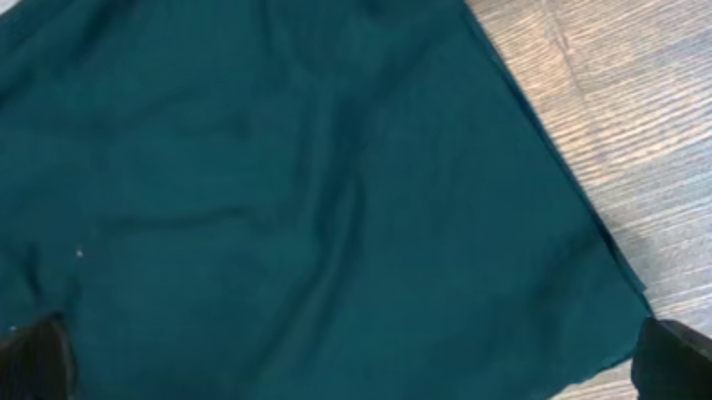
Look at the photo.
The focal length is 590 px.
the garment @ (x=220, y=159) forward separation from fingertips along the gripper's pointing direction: 24 cm
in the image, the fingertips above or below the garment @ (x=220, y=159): below
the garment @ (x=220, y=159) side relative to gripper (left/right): left
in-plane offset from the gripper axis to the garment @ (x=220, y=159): left by 9 cm, down by 9 cm
